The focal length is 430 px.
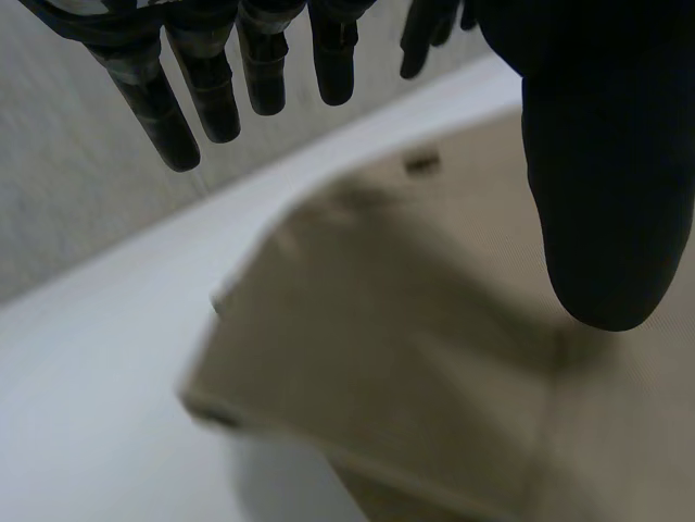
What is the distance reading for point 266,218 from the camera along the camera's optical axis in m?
0.555

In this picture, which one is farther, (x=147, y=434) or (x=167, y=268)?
(x=167, y=268)

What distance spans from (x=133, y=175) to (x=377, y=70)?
0.439 m

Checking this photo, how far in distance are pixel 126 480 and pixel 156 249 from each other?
314 mm

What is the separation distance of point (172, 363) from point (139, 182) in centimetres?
31.4

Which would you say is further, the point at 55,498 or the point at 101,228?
the point at 101,228

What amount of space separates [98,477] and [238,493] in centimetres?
11.9

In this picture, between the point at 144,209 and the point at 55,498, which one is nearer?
the point at 55,498

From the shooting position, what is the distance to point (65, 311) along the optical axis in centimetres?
49.9

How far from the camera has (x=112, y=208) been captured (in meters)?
0.584

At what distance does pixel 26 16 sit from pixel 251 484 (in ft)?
1.860

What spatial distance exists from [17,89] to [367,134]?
464mm

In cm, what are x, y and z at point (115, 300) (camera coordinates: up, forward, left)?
(-4.2, 49.0, 26.9)

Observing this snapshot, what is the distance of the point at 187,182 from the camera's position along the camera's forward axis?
0.627 meters

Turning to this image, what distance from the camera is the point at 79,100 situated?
1.751 ft

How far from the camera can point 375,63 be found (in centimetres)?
73.6

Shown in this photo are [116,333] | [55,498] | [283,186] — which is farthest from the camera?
[283,186]

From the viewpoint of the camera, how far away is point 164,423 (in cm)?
34.6

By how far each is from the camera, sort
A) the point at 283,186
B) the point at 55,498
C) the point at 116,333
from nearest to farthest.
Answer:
1. the point at 55,498
2. the point at 116,333
3. the point at 283,186

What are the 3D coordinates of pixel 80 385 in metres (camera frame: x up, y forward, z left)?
(-0.114, 0.399, 0.253)

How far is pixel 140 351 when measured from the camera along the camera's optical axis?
0.416 m

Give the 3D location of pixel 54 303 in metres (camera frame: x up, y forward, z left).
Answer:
(-0.048, 0.518, 0.360)

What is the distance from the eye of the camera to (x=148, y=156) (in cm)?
59.0
